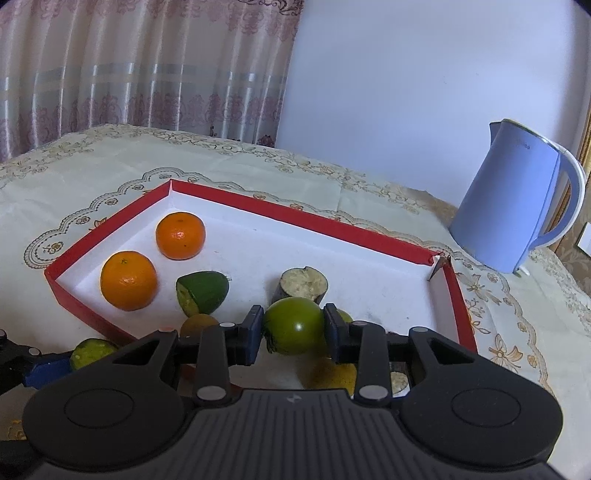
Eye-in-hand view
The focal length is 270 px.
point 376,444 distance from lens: 4.0 cm
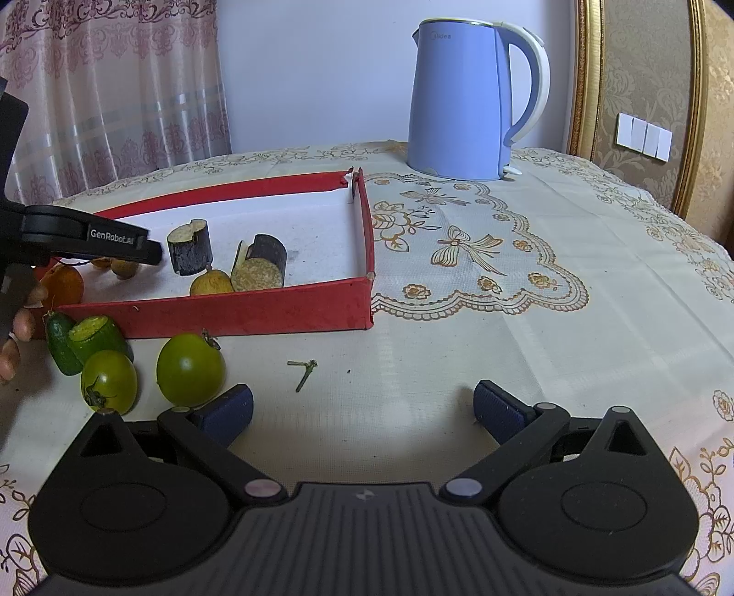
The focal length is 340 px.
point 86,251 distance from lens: 15.2 cm
